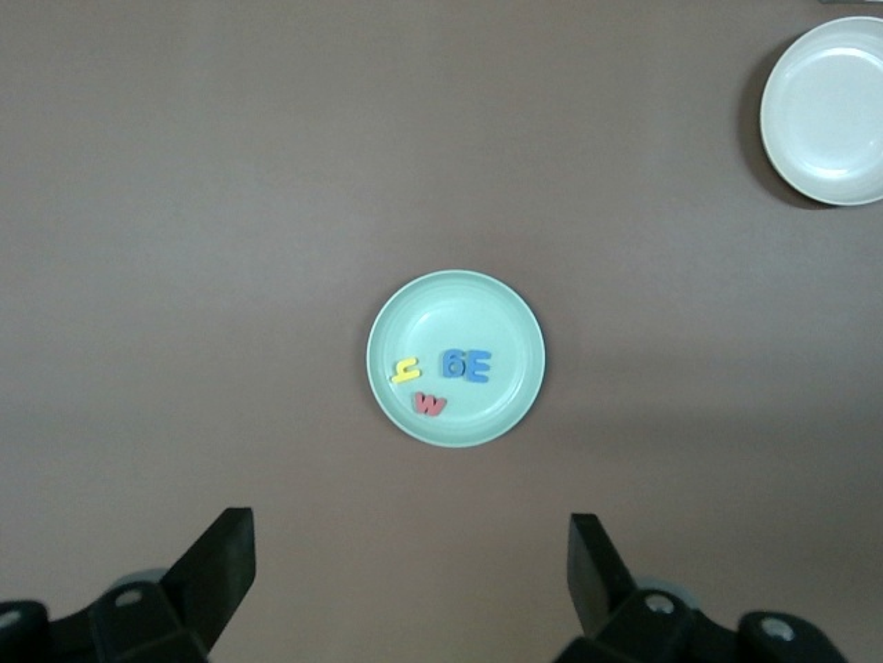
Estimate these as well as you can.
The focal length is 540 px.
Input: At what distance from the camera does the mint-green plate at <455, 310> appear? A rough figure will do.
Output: About 62 centimeters.
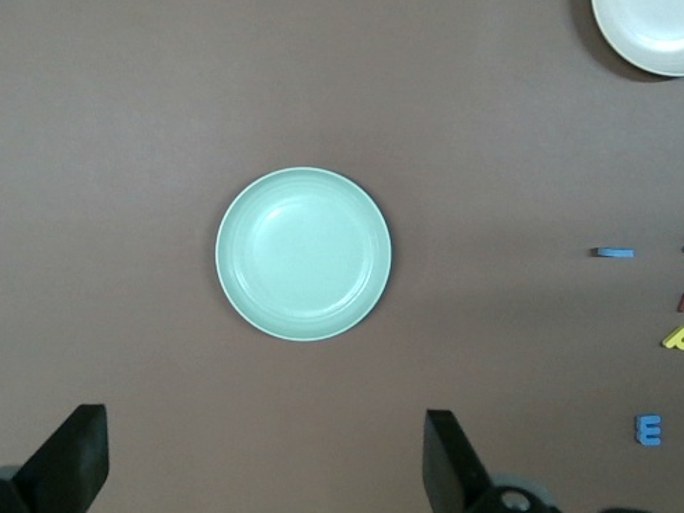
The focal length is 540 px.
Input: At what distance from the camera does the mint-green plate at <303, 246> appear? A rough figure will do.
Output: About 64 centimeters.
